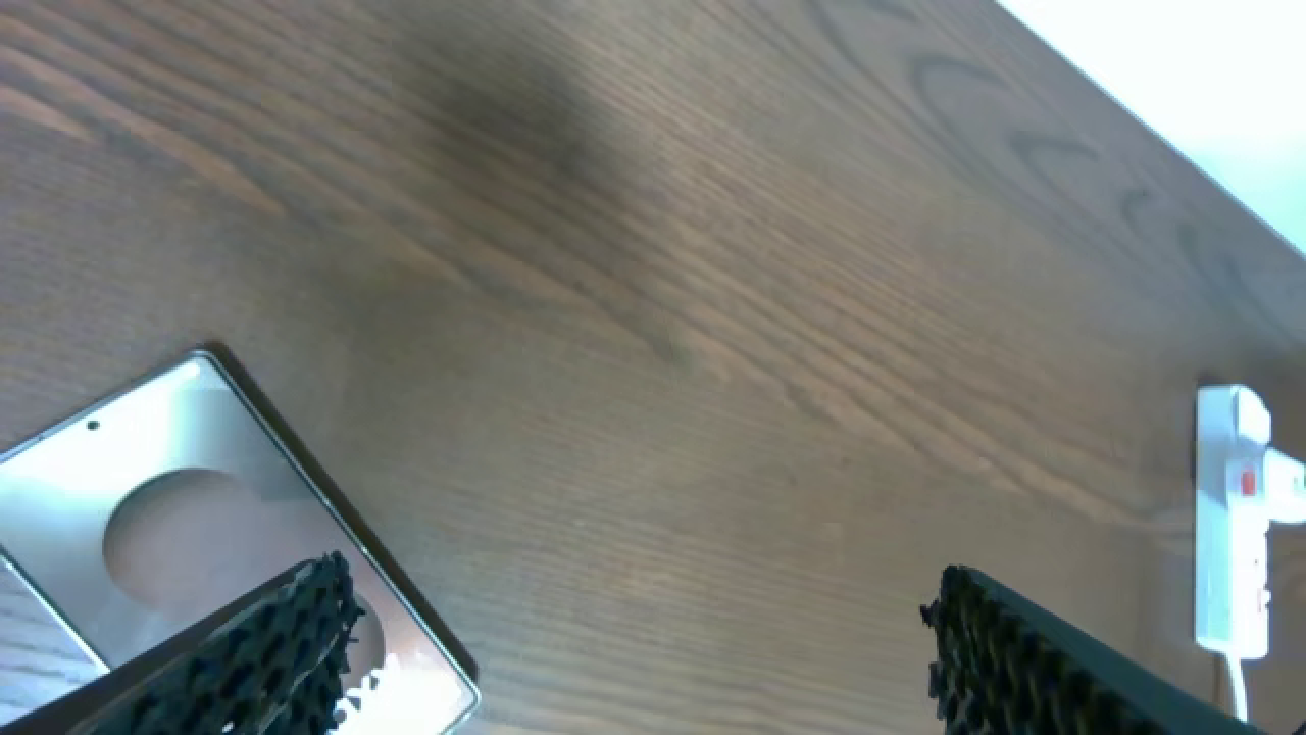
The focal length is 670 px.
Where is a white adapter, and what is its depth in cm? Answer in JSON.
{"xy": [1249, 476], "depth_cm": 49.8}
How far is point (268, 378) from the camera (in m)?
0.239
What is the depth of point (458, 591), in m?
0.261
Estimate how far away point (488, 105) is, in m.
0.291
